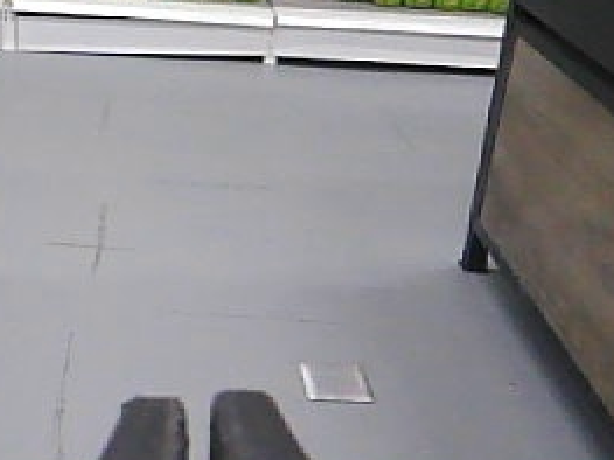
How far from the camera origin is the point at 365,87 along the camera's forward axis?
3.811 m

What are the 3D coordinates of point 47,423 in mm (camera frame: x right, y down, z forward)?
(-415, 312, 1836)

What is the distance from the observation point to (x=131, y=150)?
10.059 feet

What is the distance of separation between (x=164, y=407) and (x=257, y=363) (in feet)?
6.543

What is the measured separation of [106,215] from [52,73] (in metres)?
1.169

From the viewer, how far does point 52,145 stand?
3023mm

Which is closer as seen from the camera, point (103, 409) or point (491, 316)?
point (103, 409)

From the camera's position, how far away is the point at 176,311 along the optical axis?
7.367 feet

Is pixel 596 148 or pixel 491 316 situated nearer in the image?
pixel 596 148

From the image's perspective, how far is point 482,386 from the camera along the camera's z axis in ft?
6.917

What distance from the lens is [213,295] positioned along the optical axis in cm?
232.6

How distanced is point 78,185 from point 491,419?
1.239 meters

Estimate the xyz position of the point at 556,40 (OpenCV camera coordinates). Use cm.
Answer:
(42.9, -32.9, 206.1)

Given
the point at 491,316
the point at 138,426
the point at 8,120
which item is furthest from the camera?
the point at 8,120

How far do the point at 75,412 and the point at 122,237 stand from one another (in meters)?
0.718

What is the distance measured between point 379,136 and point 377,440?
1.589 m

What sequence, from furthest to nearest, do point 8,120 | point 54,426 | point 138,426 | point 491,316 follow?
point 8,120 > point 491,316 > point 54,426 > point 138,426

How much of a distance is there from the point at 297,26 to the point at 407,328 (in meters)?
1.886

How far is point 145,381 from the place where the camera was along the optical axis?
198.9 centimetres

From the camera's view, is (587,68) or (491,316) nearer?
(587,68)

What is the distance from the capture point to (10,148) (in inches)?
117.02

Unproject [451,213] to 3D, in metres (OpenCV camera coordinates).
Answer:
(0.348, -0.040, 2.871)

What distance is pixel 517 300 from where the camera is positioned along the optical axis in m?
2.447
